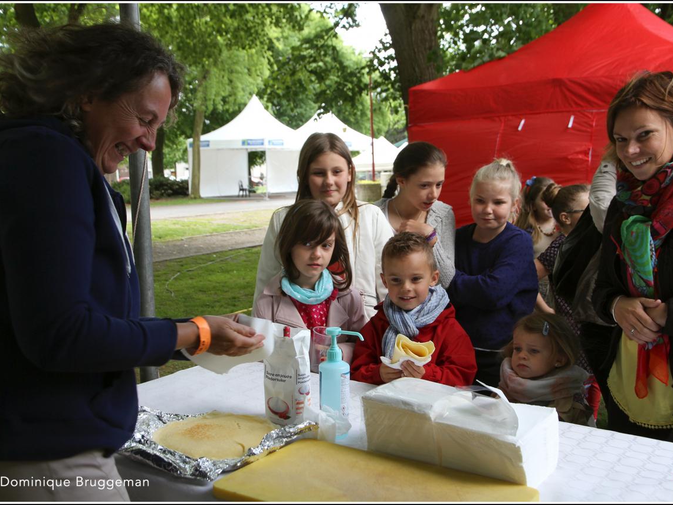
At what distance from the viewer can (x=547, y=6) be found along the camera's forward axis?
7.57 m

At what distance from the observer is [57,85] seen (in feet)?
4.00

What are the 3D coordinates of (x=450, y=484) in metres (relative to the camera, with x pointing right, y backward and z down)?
(0.25, -1.34, 0.51)

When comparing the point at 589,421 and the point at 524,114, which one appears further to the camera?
the point at 524,114

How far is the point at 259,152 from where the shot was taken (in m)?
29.6

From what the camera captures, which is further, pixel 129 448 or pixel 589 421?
pixel 589 421

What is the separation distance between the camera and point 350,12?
24.9ft

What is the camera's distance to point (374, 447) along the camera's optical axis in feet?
5.08

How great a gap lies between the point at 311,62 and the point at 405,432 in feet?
23.1

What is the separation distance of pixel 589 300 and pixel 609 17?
3.97 meters

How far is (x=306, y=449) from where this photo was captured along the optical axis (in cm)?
153

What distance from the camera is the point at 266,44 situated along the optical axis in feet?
38.8

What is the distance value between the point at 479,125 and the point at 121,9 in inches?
128

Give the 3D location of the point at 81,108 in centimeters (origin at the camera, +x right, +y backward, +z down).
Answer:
(-53, -127, -30)

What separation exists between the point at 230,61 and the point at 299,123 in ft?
43.5

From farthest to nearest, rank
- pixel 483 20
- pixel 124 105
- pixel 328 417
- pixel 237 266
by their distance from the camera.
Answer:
pixel 237 266 > pixel 483 20 > pixel 328 417 > pixel 124 105

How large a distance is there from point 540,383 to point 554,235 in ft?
6.19

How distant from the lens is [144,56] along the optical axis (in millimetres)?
1289

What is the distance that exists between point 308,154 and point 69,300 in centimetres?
194

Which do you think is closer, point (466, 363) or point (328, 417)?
point (328, 417)

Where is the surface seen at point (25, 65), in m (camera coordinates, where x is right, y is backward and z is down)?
(-0.63, -1.25, -0.38)

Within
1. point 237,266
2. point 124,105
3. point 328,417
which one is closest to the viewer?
point 124,105

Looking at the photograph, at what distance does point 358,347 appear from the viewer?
2.35 meters
